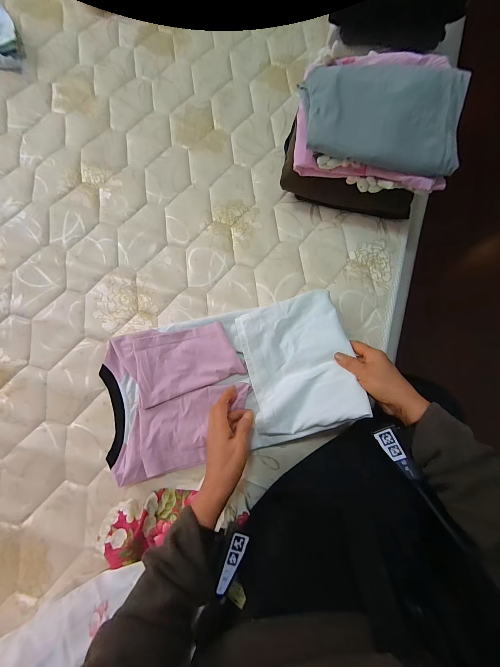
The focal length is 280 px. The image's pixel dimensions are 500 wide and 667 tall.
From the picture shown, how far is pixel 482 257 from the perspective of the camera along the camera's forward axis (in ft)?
3.580

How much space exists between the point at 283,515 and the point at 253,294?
361 millimetres

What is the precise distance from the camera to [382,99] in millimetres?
438

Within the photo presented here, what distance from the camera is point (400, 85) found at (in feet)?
1.445

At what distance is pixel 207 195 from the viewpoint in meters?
0.577

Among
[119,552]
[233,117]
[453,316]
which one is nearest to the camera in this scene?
[119,552]

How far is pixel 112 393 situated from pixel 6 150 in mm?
572

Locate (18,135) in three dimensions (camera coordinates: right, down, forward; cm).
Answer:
(-49.6, -42.5, 59.0)

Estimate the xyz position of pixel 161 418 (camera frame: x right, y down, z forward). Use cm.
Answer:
(-14.7, 14.0, 45.6)

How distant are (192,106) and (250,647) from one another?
0.898 meters

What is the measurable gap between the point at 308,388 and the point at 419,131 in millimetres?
445

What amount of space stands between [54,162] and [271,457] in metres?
0.730

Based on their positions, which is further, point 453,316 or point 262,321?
point 453,316

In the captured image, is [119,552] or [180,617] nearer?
[180,617]

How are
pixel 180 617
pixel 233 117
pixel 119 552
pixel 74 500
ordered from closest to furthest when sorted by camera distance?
pixel 180 617, pixel 119 552, pixel 74 500, pixel 233 117

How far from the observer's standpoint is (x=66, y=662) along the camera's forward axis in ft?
0.976

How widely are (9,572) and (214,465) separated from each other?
1.183ft

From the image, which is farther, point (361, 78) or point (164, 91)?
point (164, 91)

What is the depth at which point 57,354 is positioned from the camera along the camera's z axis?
0.489 metres

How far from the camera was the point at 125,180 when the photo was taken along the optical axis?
0.574 metres

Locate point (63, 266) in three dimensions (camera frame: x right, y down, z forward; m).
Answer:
(-0.359, -0.130, 0.530)

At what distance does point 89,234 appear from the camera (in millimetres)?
548

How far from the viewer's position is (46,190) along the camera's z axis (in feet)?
1.825
